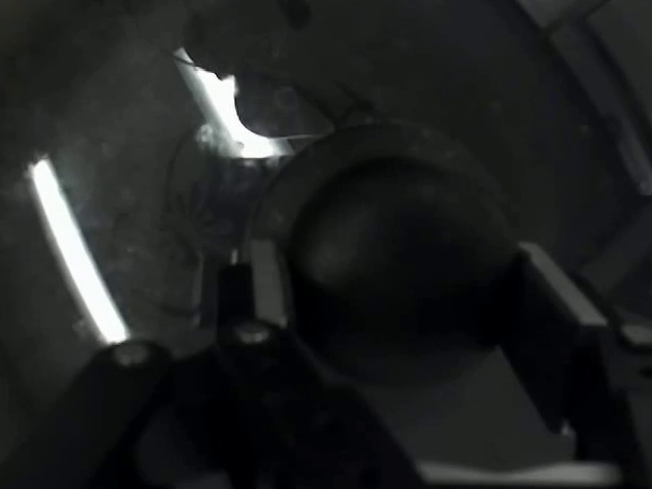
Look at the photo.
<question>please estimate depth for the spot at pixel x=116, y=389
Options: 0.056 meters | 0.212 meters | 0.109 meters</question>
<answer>0.109 meters</answer>
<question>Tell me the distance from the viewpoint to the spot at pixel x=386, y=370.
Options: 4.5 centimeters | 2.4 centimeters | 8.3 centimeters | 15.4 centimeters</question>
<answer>15.4 centimeters</answer>
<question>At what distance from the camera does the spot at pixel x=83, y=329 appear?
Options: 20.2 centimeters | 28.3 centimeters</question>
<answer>20.2 centimeters</answer>
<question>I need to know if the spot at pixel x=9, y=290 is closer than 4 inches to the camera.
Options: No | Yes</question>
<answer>No</answer>
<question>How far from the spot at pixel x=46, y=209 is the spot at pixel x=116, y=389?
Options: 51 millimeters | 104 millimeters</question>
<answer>104 millimeters</answer>
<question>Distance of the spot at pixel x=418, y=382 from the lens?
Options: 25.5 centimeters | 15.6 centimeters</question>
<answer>15.6 centimeters</answer>
